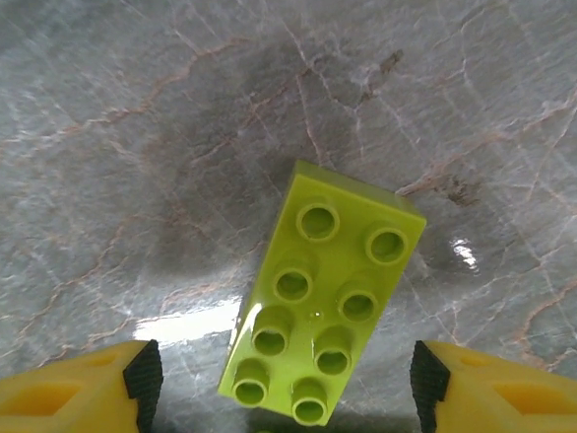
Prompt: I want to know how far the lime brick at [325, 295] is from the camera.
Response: 9.1 centimetres.

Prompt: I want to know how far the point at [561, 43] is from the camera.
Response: 9.1 centimetres.

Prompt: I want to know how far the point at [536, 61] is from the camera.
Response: 9.3 centimetres.

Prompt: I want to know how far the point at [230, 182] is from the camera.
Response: 10.4 centimetres.

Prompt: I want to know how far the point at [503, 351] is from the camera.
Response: 11.8 centimetres.

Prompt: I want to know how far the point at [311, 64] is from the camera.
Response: 9.4 centimetres.

